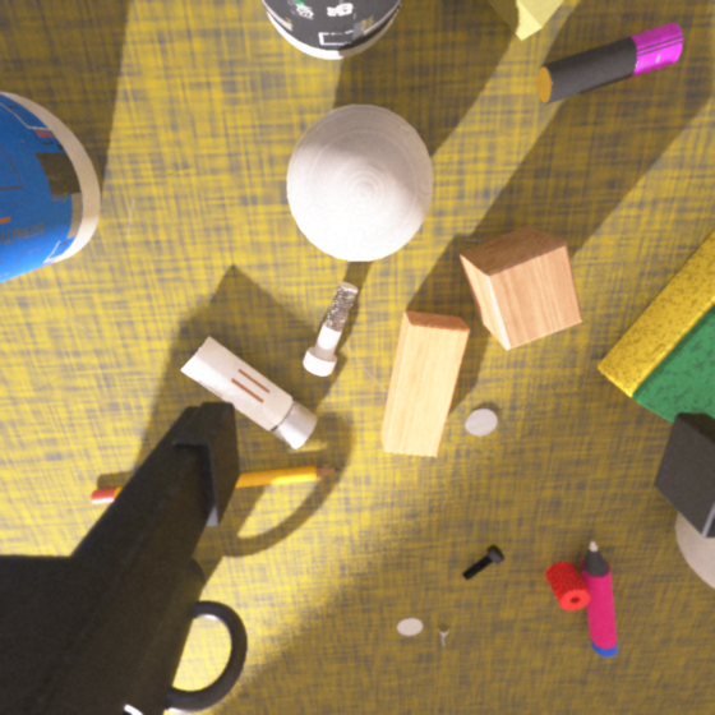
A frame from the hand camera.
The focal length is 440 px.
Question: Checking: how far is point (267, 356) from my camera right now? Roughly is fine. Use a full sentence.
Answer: From where the picture was taken, point (267, 356) is about 0.23 meters away.

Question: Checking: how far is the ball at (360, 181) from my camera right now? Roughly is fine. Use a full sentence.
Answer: From where the picture was taken, the ball at (360, 181) is about 0.15 meters away.

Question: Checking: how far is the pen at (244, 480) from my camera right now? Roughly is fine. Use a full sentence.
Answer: From where the picture was taken, the pen at (244, 480) is about 0.25 meters away.

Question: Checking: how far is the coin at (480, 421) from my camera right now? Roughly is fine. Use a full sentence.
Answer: From where the picture was taken, the coin at (480, 421) is about 0.25 meters away.

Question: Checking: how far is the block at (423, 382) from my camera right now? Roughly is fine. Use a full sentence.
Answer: From where the picture was taken, the block at (423, 382) is about 0.22 meters away.

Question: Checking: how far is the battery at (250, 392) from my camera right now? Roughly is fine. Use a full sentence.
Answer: From where the picture was taken, the battery at (250, 392) is about 0.22 meters away.

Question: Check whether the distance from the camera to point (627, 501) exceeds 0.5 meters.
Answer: no

